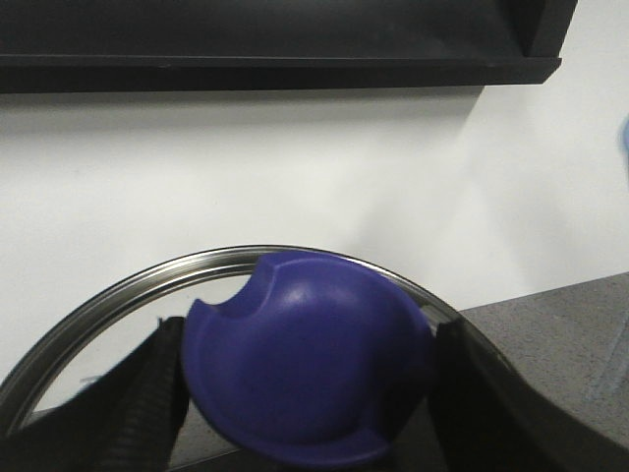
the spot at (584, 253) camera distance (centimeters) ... 67.5
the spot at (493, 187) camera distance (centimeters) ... 54.5
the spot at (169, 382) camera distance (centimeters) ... 7.6
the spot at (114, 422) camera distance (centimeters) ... 6.2
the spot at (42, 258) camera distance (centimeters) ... 37.9
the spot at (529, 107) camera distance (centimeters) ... 51.3
